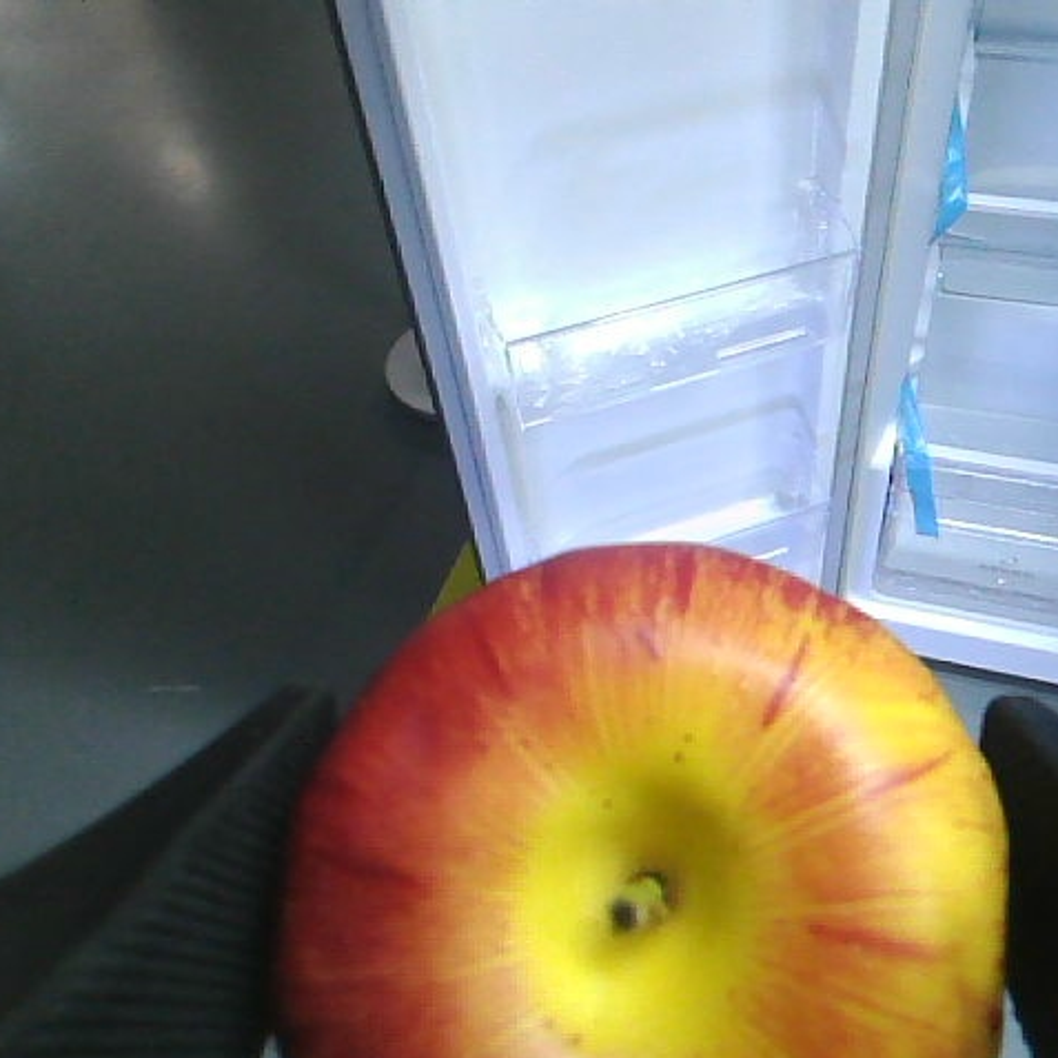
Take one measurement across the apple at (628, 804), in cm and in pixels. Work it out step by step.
Physical size ~ 6.2 cm
Edges: (300, 804), (997, 804)
Apparent size = 997 - 300 = 697 px
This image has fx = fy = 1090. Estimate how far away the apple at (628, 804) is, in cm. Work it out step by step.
Depth = focal length * physical size / apparent size = 1090 * 6.2 / 697 = 9.7 cm
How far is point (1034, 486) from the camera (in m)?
1.197
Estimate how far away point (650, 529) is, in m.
1.033
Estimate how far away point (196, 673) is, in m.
1.488
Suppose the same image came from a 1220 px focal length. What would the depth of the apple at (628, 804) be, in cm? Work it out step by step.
Depth = focal length * physical size / apparent size = 1220 * 6.2 / 697 = 10.9 cm
